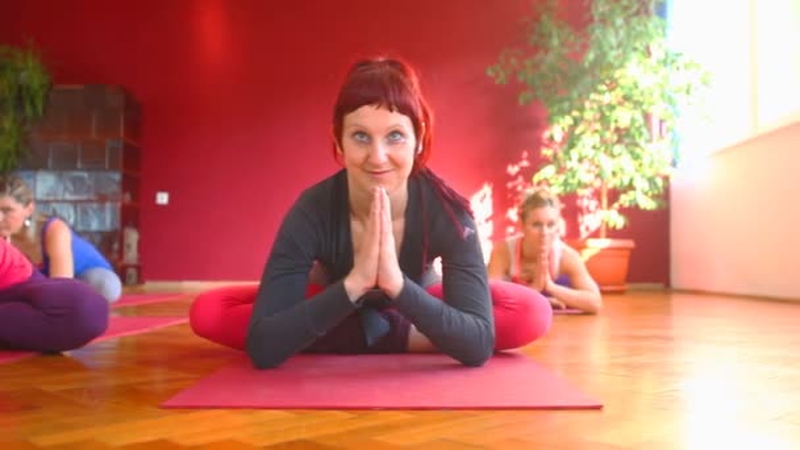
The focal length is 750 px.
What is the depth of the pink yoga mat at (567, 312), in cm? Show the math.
Opposite edges: (552, 312), (585, 312)
True span ≈ 14.1 cm
Span in the image = 585 − 552 = 33 px
Depth = focal length × true span ÷ span in the image = 750 × 14.1 ÷ 33 = 320.5 cm
